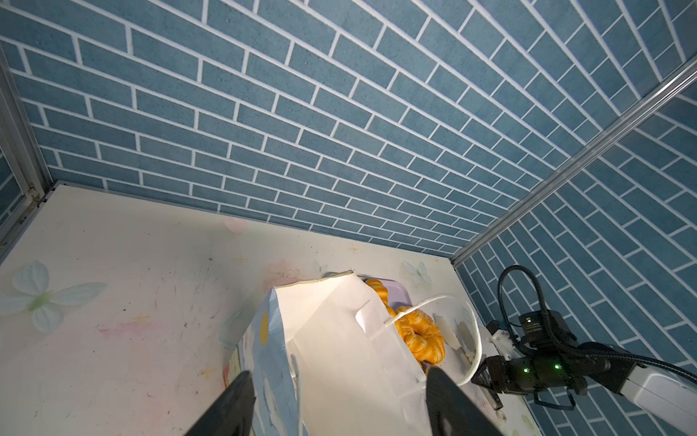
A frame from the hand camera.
1. Work out whether the spot at x=467, y=246 or the spot at x=127, y=42 is the more distant one. Answer in a sentence.
Of the pair the spot at x=467, y=246 and the spot at x=127, y=42, the one farther out is the spot at x=467, y=246.
2. Tell me the distance from the camera to the spot at x=405, y=125. Give it in inches. Answer in a sentence.
The distance between the lens and the spot at x=405, y=125 is 21.6 inches.
3. Depth to the spot at x=475, y=148, please. Give it in inches. Answer in a sentence.
From the viewpoint of this photo, the spot at x=475, y=148 is 25.0 inches away.
4. distance camera the spot at x=147, y=336
Give it in inches. Answer in a sentence.
Relative to the camera, the spot at x=147, y=336 sits at a depth of 15.2 inches.
5. What's the camera depth reading for the spot at x=454, y=356? Give it in inches. Answer in a sentence.
In camera coordinates, the spot at x=454, y=356 has a depth of 27.0 inches.
6. Could you tell me how far apart the spot at x=362, y=15 and the spot at x=454, y=356 really are? Give it in inches. Answer in a sentence.
The real-world distance between the spot at x=362, y=15 and the spot at x=454, y=356 is approximately 30.0 inches.
7. Are the camera and the spot at x=362, y=15 less than 10 inches apart?
no
